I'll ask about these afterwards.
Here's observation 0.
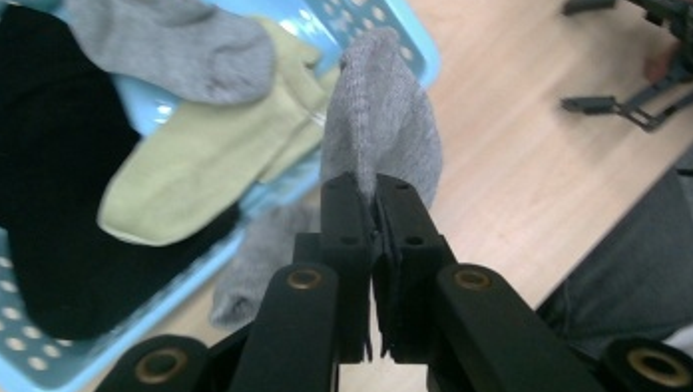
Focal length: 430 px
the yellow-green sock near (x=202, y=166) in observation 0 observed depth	30 cm
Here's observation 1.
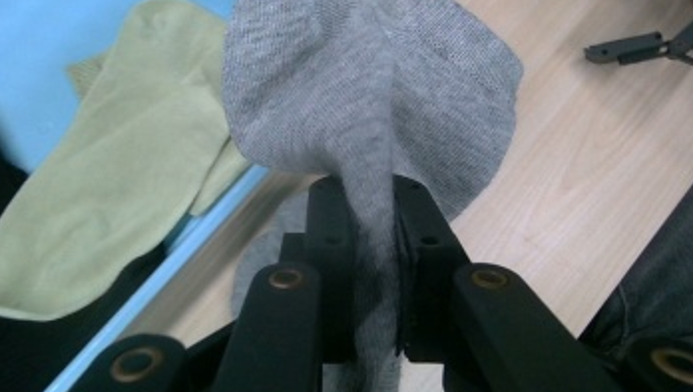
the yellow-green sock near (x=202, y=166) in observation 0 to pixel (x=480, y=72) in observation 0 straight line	24 cm
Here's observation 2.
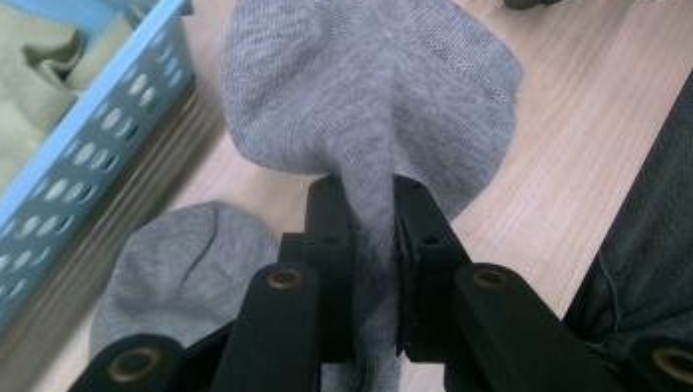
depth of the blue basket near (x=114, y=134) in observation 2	15 cm
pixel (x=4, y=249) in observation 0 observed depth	26 cm
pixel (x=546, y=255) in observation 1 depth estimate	29 cm
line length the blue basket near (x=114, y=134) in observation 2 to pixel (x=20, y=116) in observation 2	5 cm
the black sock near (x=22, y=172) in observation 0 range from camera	26 cm
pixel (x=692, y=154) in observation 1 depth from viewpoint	31 cm
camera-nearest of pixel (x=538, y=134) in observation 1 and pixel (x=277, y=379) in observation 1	Pixel (x=277, y=379) in observation 1
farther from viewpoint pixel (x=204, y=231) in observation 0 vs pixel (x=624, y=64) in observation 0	Pixel (x=624, y=64) in observation 0
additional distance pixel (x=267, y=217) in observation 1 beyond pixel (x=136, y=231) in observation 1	3 cm
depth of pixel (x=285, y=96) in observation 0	30 cm
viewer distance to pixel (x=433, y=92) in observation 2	12 cm
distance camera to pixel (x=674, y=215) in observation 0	51 cm
